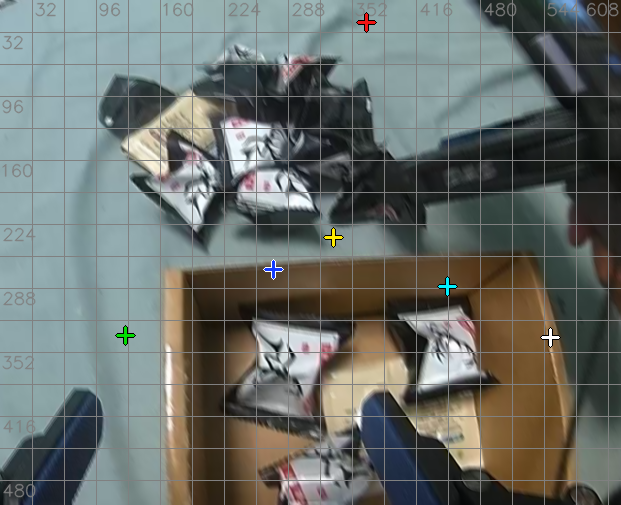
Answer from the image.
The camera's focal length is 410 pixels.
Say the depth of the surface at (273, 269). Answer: Seen from the camera, the surface at (273, 269) lies at a depth of 16.6 centimeters.
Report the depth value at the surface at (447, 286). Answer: The surface at (447, 286) appears at a camera distance of 21.2 centimeters.
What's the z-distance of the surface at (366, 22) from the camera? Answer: Along the camera's viewing axis, the surface at (366, 22) is 38.3 centimeters out.
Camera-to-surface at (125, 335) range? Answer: The distance from the camera to the surface at (125, 335) is 21.2 centimeters.
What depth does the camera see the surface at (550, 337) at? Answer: The surface at (550, 337) is at a depth of 16.9 centimeters.
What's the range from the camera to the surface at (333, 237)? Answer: From where the picture was taken, the surface at (333, 237) is about 25.9 centimeters away.
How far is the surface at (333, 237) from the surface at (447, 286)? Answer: The real-world distance between the surface at (333, 237) and the surface at (447, 286) is approximately 8.1 centimeters.
